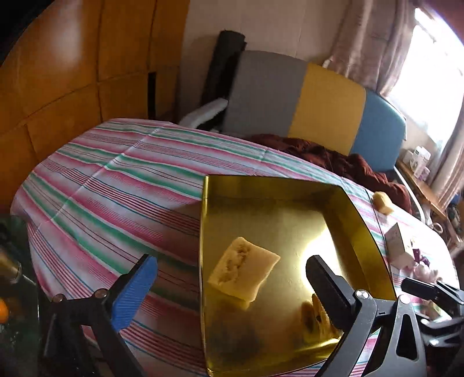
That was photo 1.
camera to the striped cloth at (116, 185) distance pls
30.4 cm.
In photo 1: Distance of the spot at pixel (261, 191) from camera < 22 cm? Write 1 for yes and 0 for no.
0
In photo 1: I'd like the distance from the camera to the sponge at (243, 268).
19.2 cm.
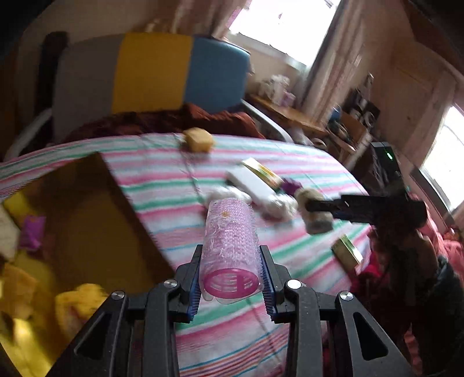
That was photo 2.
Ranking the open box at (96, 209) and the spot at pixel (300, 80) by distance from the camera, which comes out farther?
The spot at pixel (300, 80).
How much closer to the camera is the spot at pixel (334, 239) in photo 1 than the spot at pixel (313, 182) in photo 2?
22.7 cm.
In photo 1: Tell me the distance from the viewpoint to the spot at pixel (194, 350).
14.5 cm.
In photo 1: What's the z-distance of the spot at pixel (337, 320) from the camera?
6.1 cm.
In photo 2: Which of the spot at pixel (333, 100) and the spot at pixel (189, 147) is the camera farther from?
The spot at pixel (333, 100).
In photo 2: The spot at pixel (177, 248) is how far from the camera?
23.3 cm.
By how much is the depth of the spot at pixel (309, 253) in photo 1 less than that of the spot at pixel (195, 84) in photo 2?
55.8 cm.
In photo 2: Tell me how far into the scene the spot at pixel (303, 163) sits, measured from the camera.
59.2 cm.
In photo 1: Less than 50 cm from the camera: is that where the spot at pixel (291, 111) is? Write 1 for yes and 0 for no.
0
